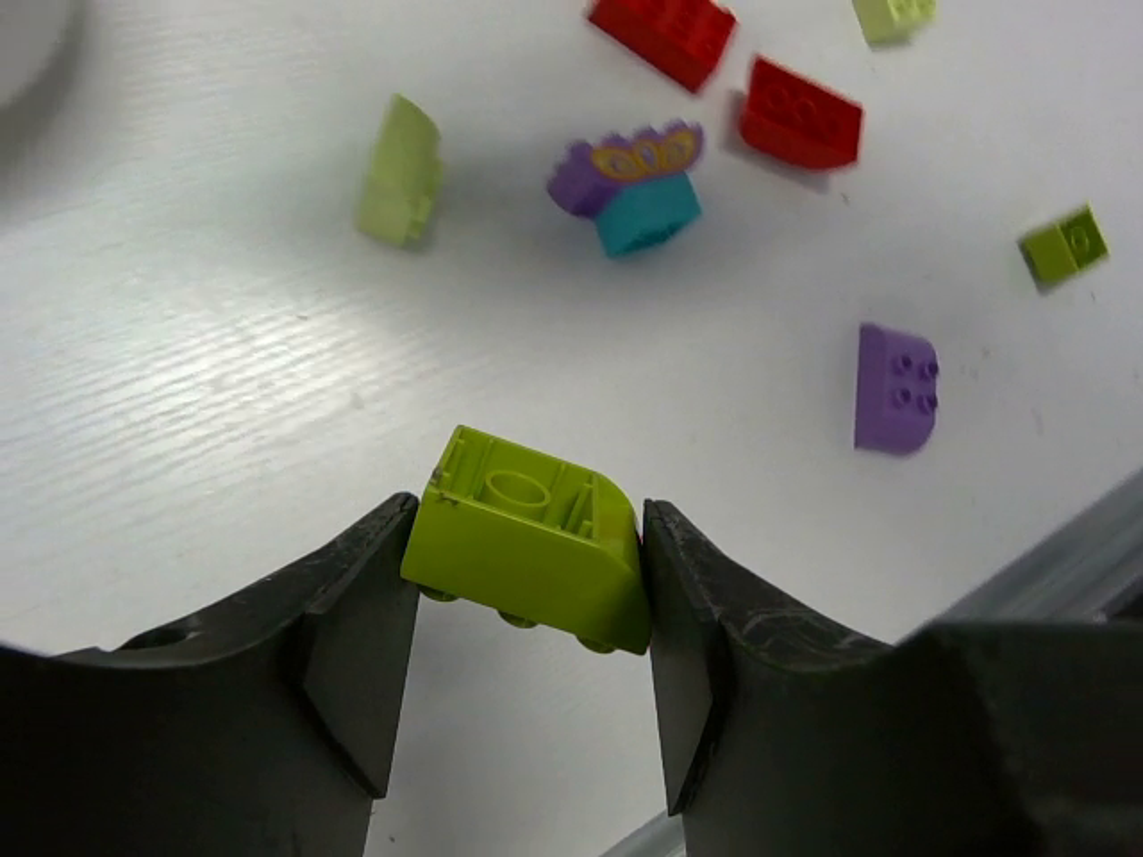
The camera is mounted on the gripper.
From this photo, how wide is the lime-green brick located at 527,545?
About 4.0 cm, judging by the image.
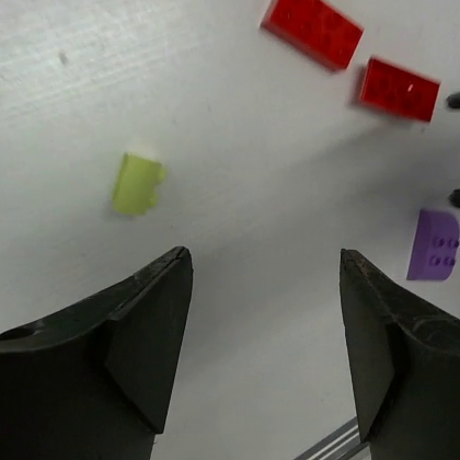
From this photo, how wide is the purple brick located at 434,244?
About 3.7 cm, judging by the image.
